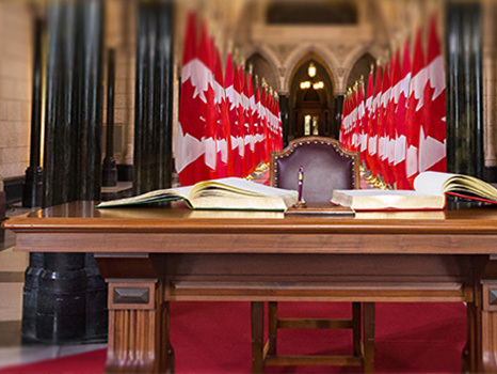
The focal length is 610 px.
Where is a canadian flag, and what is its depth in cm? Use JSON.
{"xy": [192, 110], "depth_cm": 428.1}
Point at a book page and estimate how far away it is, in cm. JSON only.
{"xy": [240, 195], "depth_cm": 236.0}
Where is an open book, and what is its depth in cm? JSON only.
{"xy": [422, 195], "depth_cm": 235.3}
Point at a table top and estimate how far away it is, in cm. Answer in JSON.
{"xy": [319, 221], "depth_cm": 209.6}
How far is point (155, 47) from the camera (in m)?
4.591
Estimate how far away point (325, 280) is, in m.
2.558
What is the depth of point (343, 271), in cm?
255.1
